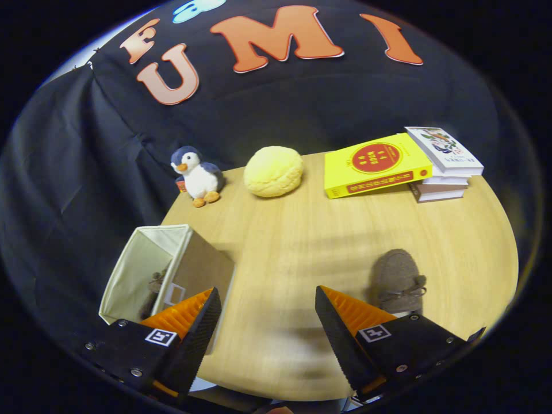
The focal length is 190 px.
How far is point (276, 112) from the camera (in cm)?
57.1
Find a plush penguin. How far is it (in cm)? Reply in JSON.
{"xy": [195, 175], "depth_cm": 57.1}
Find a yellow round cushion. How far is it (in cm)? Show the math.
Position in the image: (273, 171)
Edge pixels: (243, 172), (303, 172)
Span in pixels = 303 - 243 = 60 px
Actual span ≈ 15.7 cm
Depth = focal length * actual span / span in pixels = 190 * 15.7 / 60 = 49.7 cm
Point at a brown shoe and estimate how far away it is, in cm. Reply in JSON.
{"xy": [398, 279], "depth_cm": 21.3}
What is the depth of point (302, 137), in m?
0.63
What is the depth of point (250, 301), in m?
0.34
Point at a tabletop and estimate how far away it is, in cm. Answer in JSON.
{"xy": [296, 241], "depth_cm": 40.2}
